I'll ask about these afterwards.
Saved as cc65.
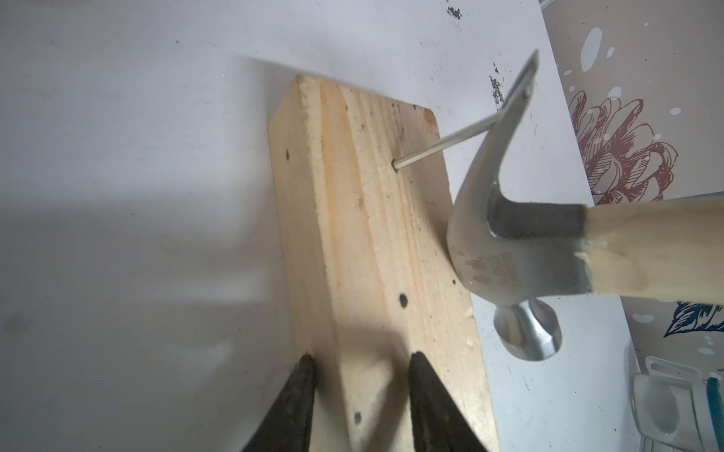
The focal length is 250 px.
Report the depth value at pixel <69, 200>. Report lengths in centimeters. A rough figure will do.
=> 8 cm
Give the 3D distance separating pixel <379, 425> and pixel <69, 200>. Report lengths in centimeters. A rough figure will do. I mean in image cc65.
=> 12 cm
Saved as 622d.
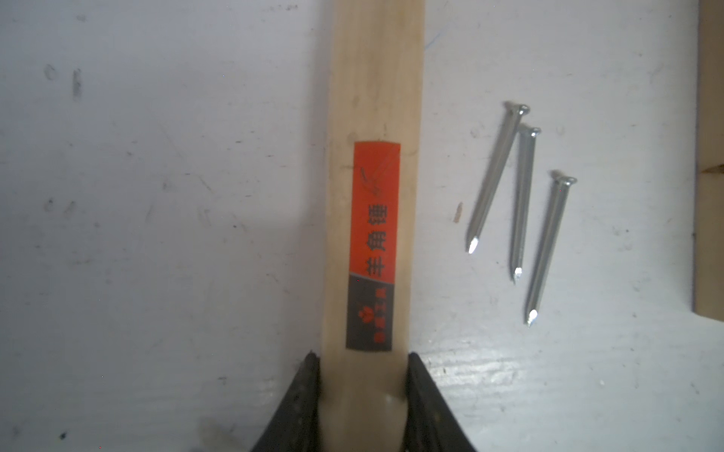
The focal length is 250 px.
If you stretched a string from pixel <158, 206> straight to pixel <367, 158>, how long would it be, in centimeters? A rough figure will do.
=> 8 cm
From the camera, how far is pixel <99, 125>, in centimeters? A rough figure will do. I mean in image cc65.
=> 9 cm
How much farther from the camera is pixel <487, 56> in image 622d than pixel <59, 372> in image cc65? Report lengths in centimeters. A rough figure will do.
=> 4 cm
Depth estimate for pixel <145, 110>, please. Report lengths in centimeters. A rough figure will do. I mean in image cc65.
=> 9 cm
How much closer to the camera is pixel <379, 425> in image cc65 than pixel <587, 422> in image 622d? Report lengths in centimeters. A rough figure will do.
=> 2 cm
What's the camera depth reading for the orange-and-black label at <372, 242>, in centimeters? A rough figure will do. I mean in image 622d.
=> 8 cm
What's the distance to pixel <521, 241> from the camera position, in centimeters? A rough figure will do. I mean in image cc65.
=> 10 cm
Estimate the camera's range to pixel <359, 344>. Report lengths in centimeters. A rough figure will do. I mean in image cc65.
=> 9 cm
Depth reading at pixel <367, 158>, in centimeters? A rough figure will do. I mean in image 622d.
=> 8 cm
